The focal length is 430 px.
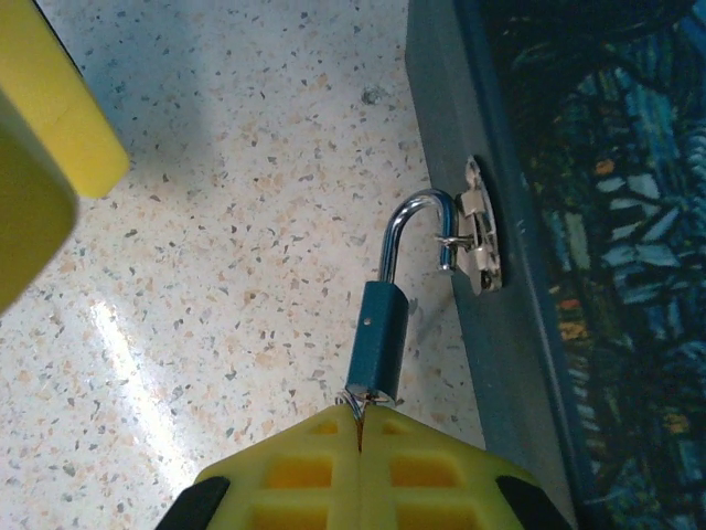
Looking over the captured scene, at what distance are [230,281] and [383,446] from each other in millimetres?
85

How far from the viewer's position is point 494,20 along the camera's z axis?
67 millimetres

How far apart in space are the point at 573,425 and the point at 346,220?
0.096m

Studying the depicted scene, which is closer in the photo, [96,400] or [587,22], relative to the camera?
[587,22]

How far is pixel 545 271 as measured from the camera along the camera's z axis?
6.1 centimetres

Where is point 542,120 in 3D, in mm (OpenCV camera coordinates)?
(28, -22, 64)

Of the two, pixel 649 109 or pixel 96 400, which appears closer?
pixel 649 109

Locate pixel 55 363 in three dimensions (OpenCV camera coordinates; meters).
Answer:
(-0.098, 0.031, 0.140)

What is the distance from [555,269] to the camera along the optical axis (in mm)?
60

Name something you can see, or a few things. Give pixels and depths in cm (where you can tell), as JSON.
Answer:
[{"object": "table", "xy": [199, 243], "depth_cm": 14.3}, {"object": "hasp", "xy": [480, 243]}, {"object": "dark box", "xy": [441, 88], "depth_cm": 9.4}]

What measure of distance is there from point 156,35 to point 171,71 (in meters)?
0.016

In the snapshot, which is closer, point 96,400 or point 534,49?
point 534,49

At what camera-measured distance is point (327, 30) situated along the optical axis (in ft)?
0.496

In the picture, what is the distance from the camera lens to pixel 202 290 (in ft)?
0.460

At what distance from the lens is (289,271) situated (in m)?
0.139

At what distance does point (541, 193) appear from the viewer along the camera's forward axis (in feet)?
0.204

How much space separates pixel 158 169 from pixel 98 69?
4.7cm

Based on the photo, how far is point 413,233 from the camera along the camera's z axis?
138 millimetres
